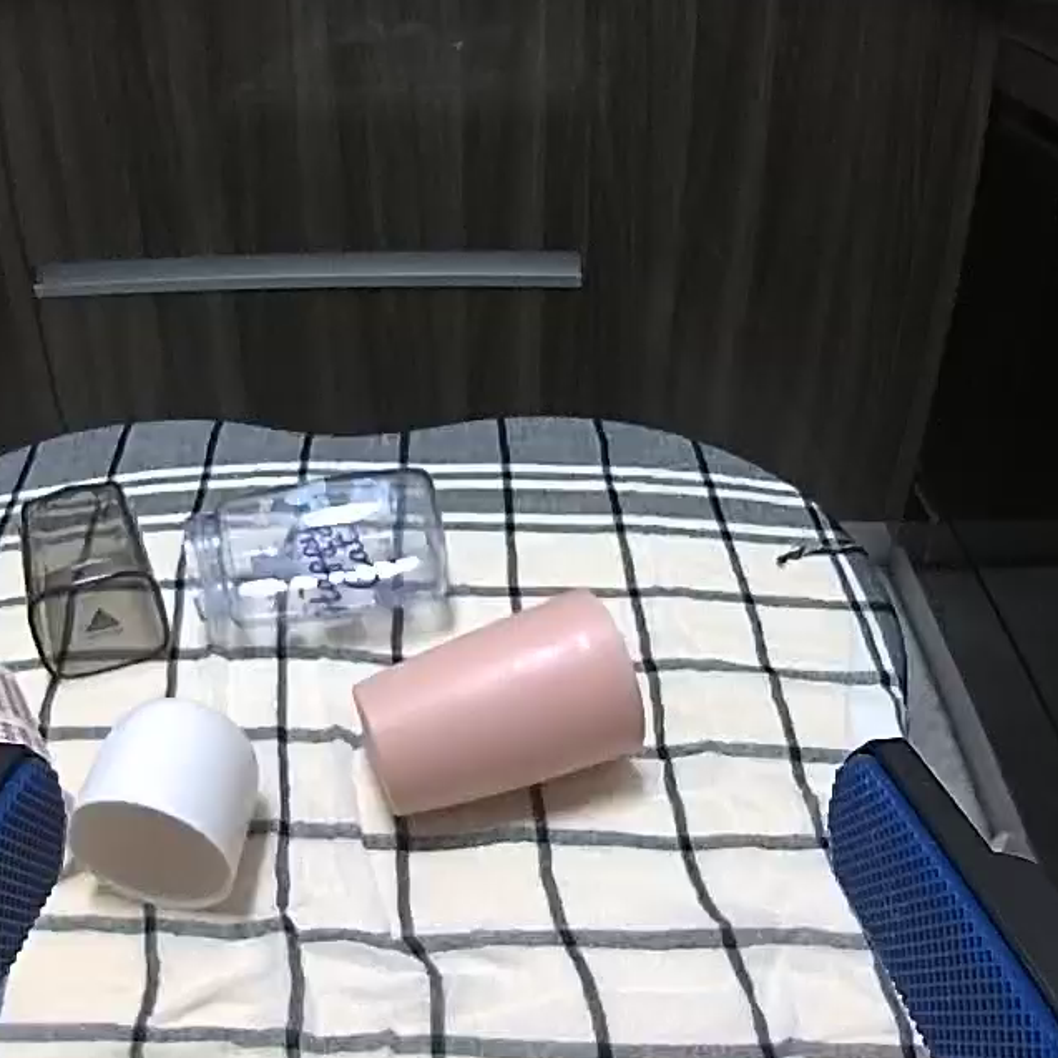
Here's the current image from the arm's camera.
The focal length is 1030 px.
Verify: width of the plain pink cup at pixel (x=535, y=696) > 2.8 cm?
yes
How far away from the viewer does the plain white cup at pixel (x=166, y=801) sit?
34.1 cm
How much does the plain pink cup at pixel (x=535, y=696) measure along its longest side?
10.9 cm
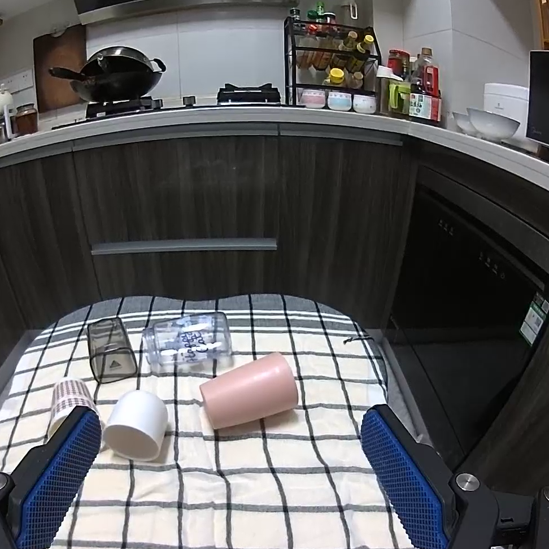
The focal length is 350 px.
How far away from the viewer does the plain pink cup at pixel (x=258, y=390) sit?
39.1 cm
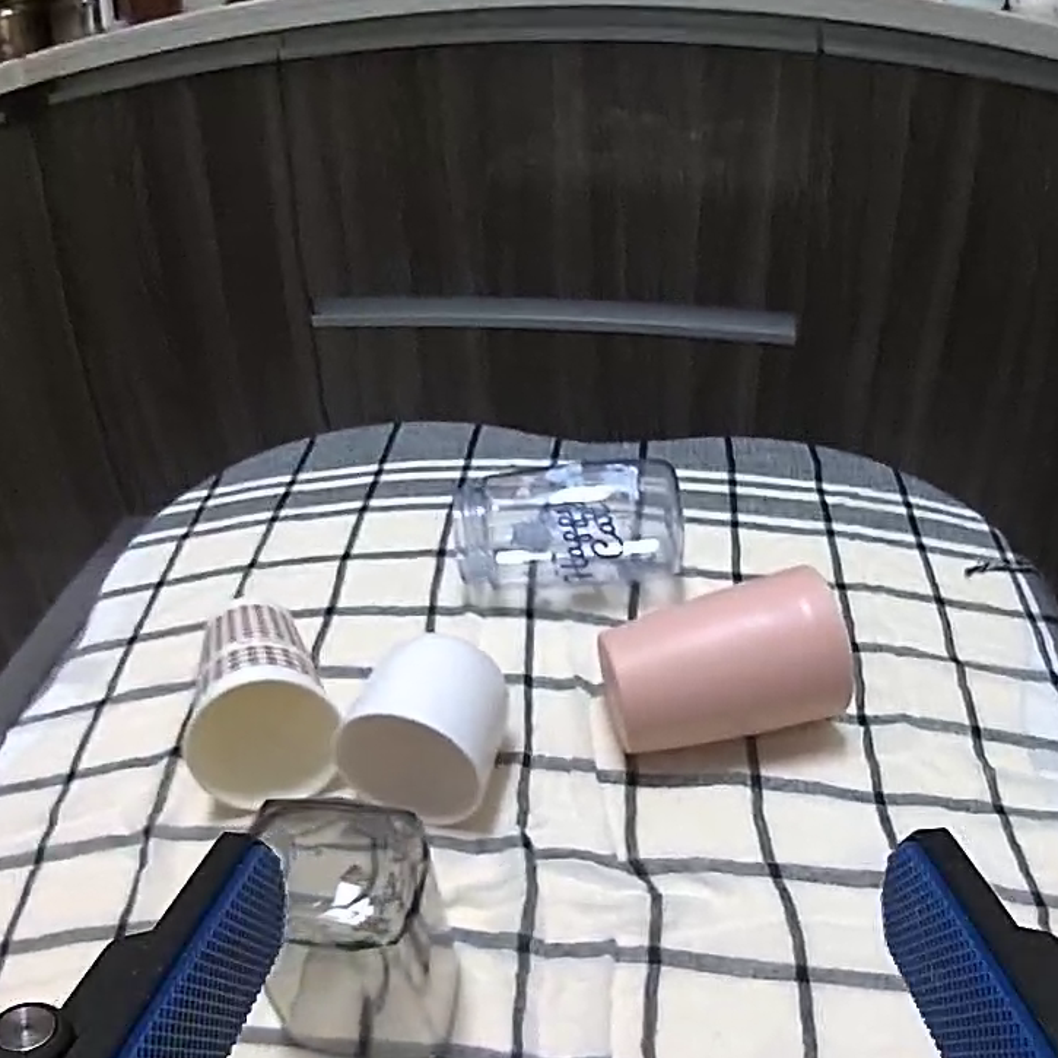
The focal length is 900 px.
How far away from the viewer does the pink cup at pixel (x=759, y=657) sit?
38.9 cm
